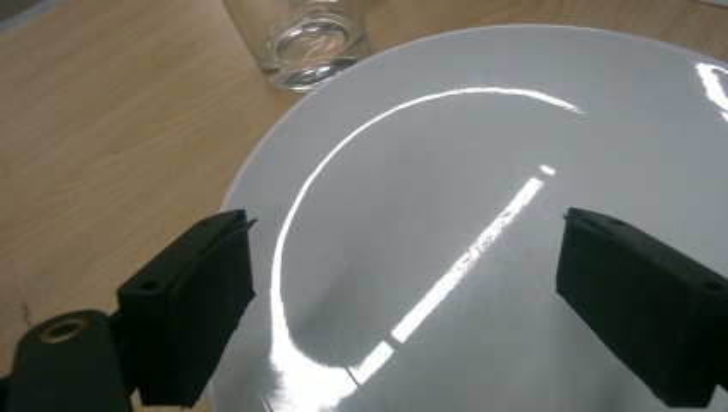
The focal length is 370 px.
**Estimate depth: the white plate at pixel (x=479, y=196).
Options: 13.9 cm | 25.0 cm**
13.9 cm

**The point at (x=40, y=282) or the point at (x=196, y=55), which one's closer?
Options: the point at (x=40, y=282) | the point at (x=196, y=55)**
the point at (x=40, y=282)

**Where along the depth axis is the point at (x=303, y=122), counting from the camera?
Options: 10.0 cm | 38.1 cm | 24.4 cm | 15.7 cm**
15.7 cm

